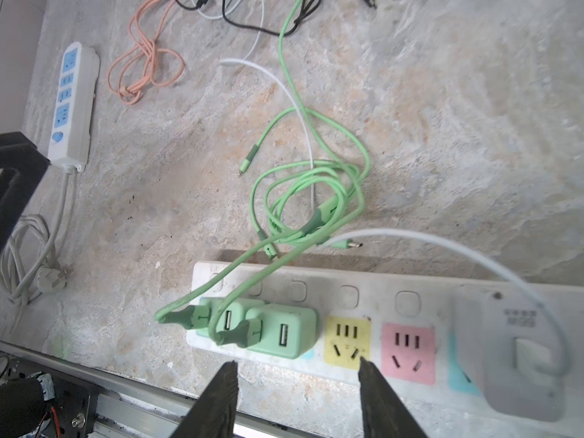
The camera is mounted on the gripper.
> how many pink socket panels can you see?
Just one.
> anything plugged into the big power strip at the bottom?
Yes, there are adapters plugged into it.
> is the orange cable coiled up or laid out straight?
It's loosely coiled in a messy bundle.
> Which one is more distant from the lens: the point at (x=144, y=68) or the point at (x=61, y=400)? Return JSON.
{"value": "point at (x=144, y=68)"}
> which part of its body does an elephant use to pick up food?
An elephant picks up food with its trunk.
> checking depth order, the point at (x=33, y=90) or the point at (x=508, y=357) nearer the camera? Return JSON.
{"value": "point at (x=508, y=357)"}
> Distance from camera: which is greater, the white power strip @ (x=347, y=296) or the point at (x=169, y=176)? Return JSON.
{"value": "point at (x=169, y=176)"}
